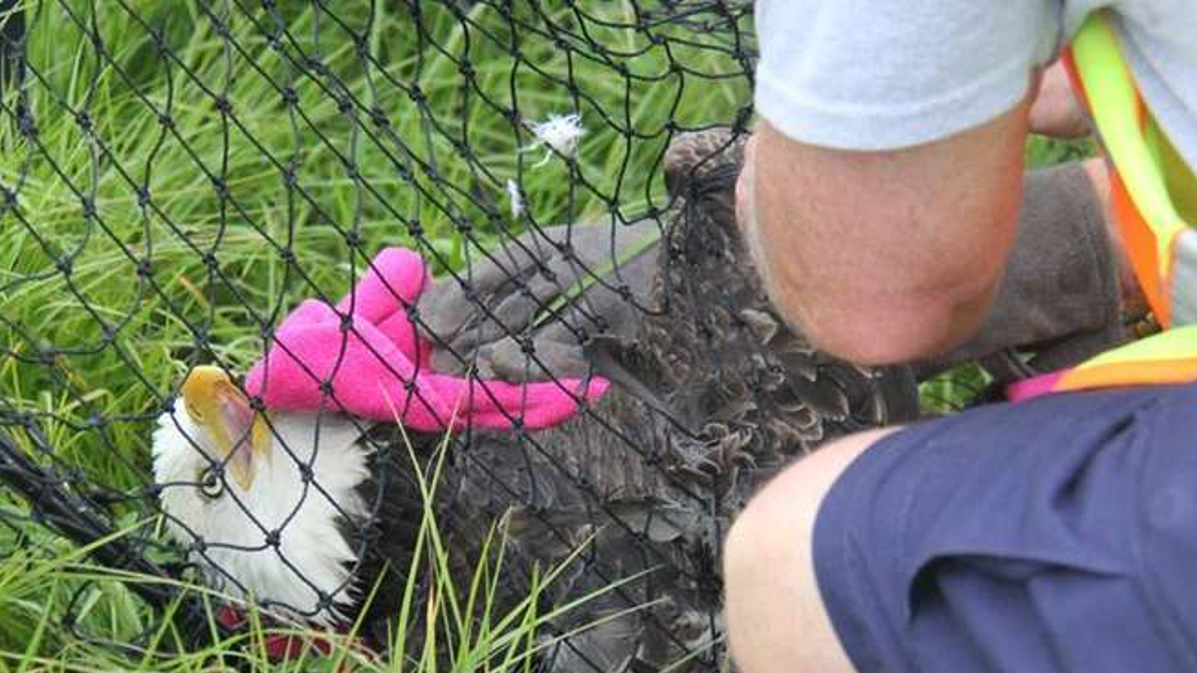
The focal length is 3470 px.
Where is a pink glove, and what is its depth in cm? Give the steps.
Pixel: (395, 365)
Edges: (274, 336), (596, 398)
Size in the image = √((596 − 274)² + (398 − 336)²) = 328 px
Actual size ≈ 16.2 cm
Depth = focal length × actual size / size in the image = 3470 × 16.2 / 328 = 171.4 cm
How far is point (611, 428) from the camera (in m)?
1.699
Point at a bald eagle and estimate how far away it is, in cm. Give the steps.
Pixel: (545, 481)
Edges: (160, 492), (913, 409)
Size in the image = √((913 − 160)² + (492 − 409)²) = 758 px
Actual size ≈ 37.5 cm
Depth = focal length × actual size / size in the image = 3470 × 37.5 / 758 = 171.7 cm
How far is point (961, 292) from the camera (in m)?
1.435
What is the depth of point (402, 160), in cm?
214.7
